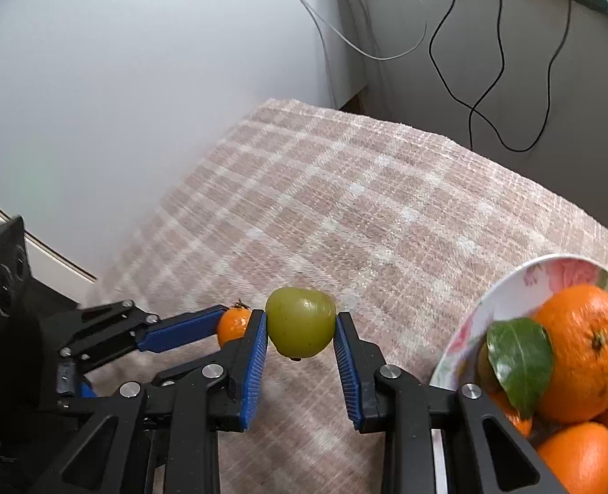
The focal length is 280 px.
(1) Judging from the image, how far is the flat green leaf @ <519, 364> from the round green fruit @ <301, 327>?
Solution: about 99 millimeters
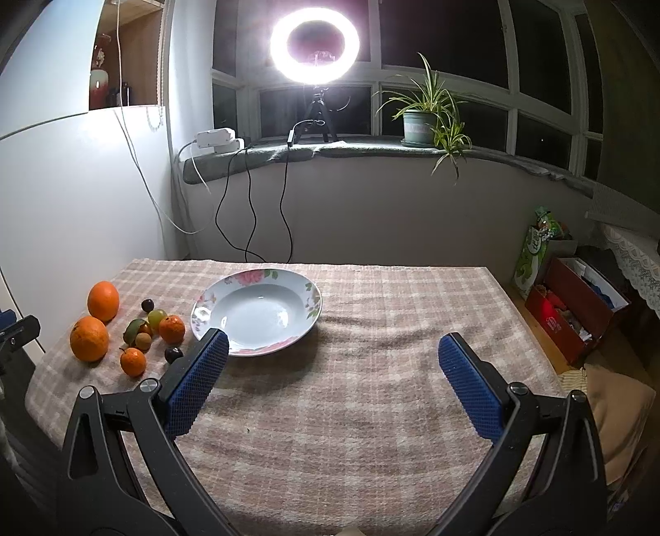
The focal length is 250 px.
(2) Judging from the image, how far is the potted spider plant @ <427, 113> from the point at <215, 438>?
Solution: about 801 millimeters
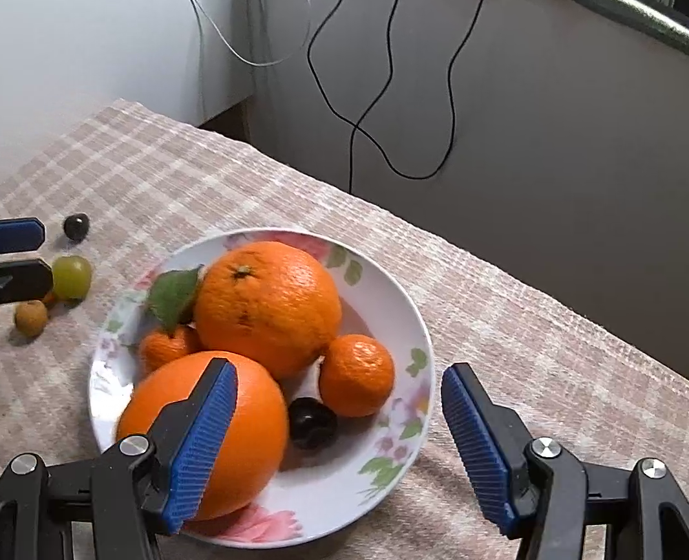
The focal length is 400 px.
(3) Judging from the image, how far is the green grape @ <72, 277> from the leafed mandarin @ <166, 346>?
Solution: about 117 millimeters
